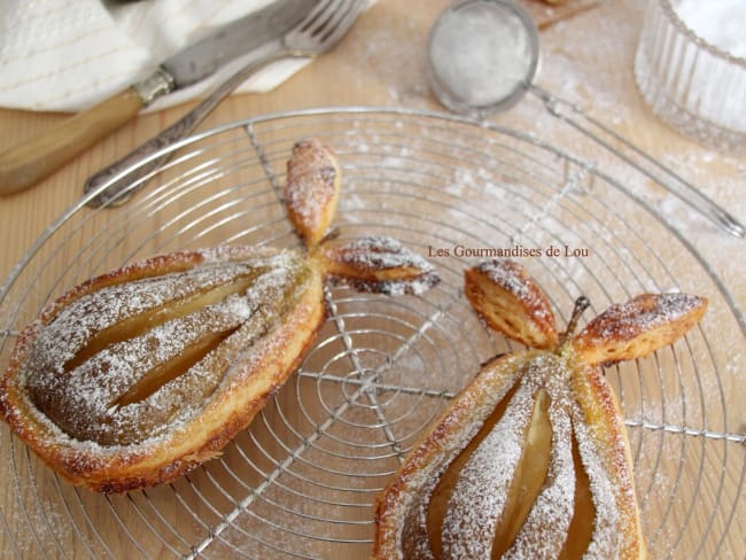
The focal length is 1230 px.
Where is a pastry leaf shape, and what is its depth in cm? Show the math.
Pixel: (638, 327)
Edge pixels: (575, 350), (706, 302)
Span in pixels = √((706 - 575)² + (350 - 302)²) = 140 px
Actual span ≈ 5.0 cm
Depth = focal length · actual span / span in pixels = 1230 · 5.0 / 140 = 43.9 cm
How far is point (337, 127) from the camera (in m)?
0.580
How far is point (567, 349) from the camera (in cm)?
44.0
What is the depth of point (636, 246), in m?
0.533
